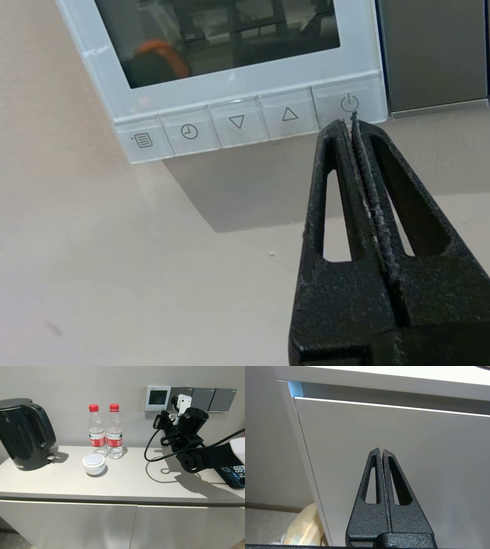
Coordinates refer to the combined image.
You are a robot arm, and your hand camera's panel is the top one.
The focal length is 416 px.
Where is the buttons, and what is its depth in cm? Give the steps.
Location: (252, 120)
Opposite edges: (214, 127), (263, 118)
Size in the image = sqrt((263 - 214)**2 + (127 - 118)**2) = 50 px
Physical size ~ 1.5 cm
Distance from the camera = focal length * physical size / size in the image = 416 * 1.5 / 50 = 12.5 cm
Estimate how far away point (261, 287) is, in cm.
18.0
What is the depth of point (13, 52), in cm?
13.4
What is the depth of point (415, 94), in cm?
12.0
